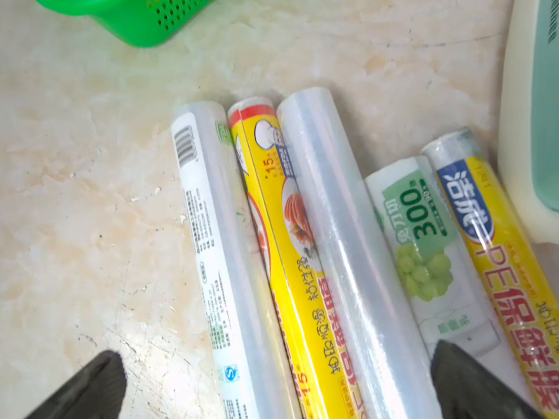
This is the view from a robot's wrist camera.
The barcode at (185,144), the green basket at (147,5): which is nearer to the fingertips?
That's the barcode.
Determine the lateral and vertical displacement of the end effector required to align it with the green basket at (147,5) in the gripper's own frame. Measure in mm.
You'd move 111 millimeters left and 91 millimeters up.
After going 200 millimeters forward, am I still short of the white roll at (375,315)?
Nope
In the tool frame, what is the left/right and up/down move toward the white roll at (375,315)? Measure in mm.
Shift 62 millimeters right and 75 millimeters down.
